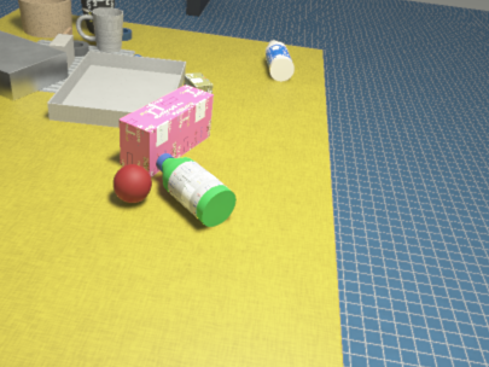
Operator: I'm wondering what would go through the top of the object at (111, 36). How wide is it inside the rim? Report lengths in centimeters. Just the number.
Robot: 6.9
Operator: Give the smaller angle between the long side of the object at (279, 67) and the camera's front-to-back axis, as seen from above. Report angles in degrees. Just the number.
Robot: 9
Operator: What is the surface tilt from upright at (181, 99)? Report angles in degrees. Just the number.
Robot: 90
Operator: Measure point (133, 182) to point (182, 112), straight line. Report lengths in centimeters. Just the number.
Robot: 16.8
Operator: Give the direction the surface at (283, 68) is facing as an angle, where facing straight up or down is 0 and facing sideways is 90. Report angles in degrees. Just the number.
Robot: 90
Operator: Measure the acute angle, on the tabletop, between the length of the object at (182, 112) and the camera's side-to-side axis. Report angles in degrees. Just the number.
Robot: 61
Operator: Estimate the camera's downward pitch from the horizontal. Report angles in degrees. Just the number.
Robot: 34
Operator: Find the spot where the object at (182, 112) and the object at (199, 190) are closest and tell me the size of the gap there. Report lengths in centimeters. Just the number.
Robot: 1.1
